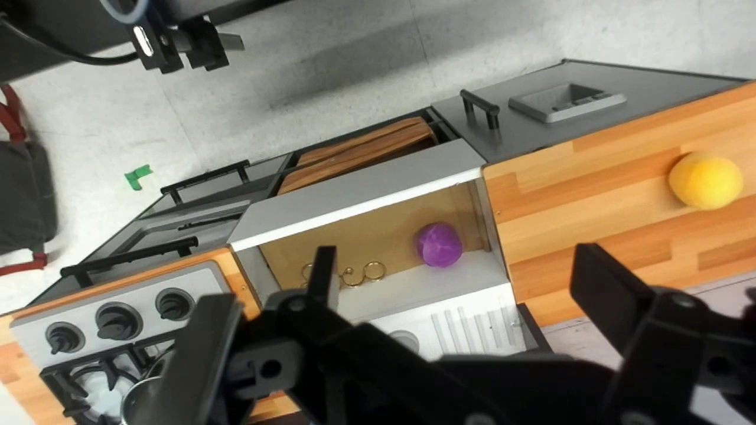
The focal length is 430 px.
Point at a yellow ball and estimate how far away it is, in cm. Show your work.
Position in the image: (704, 176)
Edge pixels: (699, 207), (711, 156)
Size in the image = √((711 - 699)² + (207 - 156)²) = 52 px
Real size ≈ 5.5 cm
Depth = focal length · real size / size in the image = 430 · 5.5 / 52 = 45.5 cm
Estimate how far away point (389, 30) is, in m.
0.97
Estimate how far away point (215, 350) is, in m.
0.10
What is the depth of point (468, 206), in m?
0.62
